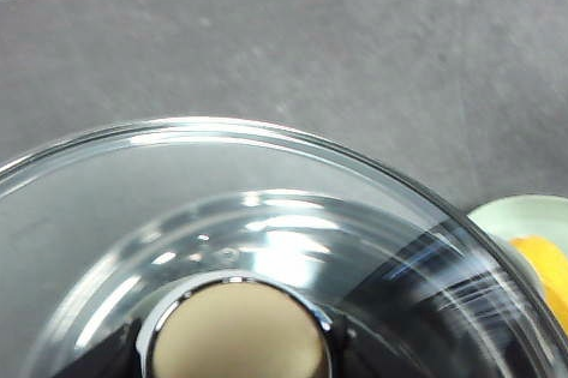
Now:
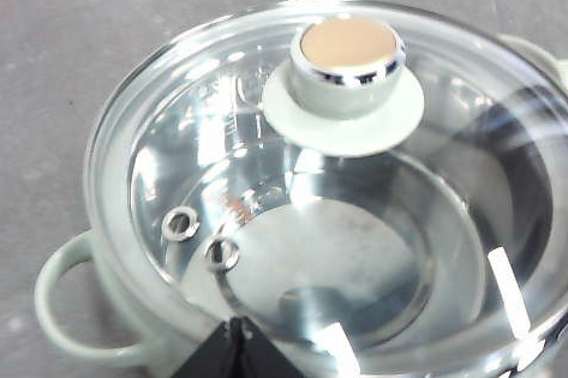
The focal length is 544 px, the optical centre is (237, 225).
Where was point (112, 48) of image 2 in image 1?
[54, 138]
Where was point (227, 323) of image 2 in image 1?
on the gripper
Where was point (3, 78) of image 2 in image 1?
out of view
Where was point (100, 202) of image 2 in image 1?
out of view
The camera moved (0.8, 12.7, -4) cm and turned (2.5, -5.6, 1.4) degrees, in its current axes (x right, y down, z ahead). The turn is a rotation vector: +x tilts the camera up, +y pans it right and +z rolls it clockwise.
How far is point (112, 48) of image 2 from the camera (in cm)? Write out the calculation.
In image 1: (54, 138)
Lens distortion: small
Corrected for the turn = (54, 138) rotated by (-2.5, 5.6, -1.4) degrees = (111, 168)
Shift in y = 168 − 48 = 120 px
Pixels from centre = 168 − 225 = -57 px
Depth = (focal length × move down − pixels from centre × move ahead) / shift = (544 × 12.7 − (-57) × (-4)) / 120 = (6908.8 − 228) / 120 = 6680.8 / 120 = 55.7 cm
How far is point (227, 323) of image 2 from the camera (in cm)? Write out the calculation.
In image 1: it moves with the camera, so can't triangulate
Depth ≈ 12.7 cm
